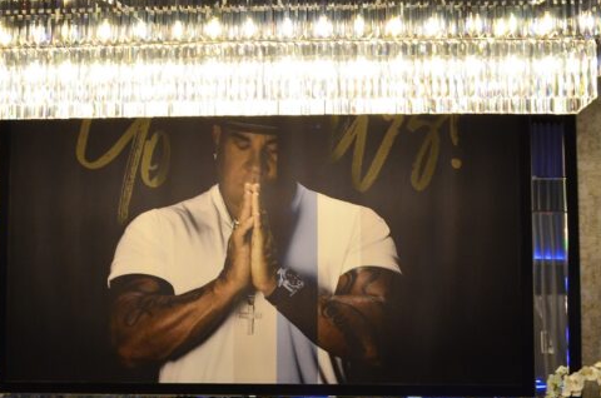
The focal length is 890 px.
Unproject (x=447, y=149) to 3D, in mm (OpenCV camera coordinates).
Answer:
(805, -266, 5138)

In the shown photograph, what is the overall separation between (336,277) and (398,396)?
0.73 m

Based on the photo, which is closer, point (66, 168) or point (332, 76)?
point (332, 76)

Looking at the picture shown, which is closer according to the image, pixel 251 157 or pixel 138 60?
pixel 138 60

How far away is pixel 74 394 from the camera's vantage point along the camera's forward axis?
4955mm

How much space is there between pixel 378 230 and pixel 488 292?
0.69 metres

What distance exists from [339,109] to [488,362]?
6.57ft

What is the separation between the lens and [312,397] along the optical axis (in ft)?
15.9

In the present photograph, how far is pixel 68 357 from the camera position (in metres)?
4.86

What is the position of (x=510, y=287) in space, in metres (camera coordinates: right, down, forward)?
(1.14, 0.49, 5.04)

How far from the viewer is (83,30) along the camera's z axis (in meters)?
3.25

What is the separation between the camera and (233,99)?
141 inches

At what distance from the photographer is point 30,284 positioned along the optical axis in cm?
491

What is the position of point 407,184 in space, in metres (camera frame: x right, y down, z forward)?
(0.58, -0.07, 5.09)

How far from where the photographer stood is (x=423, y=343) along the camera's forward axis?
4946 millimetres

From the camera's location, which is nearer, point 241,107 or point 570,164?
point 241,107

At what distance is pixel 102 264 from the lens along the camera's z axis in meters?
4.95

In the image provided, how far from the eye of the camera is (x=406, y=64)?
3579 mm

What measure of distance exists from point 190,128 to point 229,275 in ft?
2.86

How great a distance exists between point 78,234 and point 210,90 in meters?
1.79

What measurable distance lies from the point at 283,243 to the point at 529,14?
2.03m
